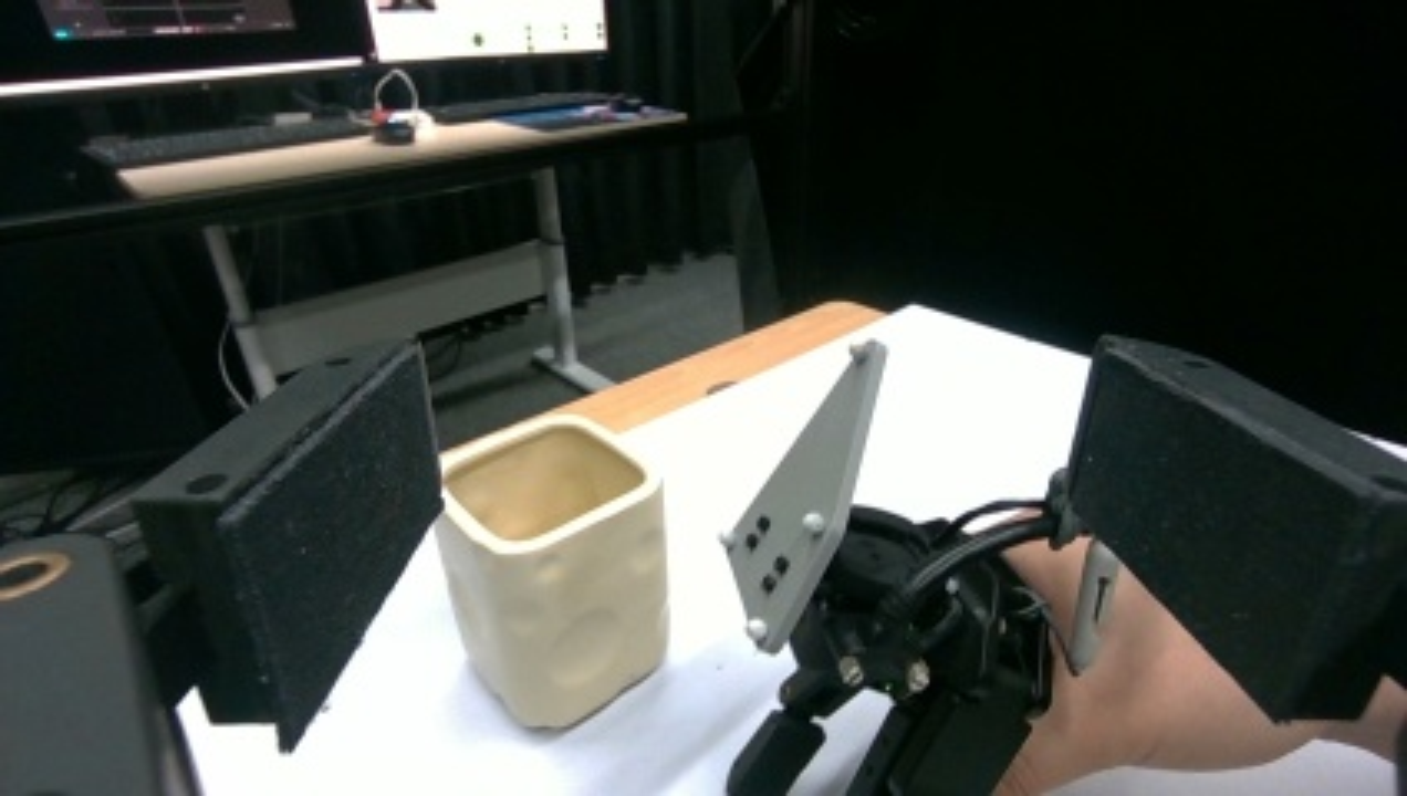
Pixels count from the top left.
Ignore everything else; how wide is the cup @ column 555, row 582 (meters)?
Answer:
0.097 m
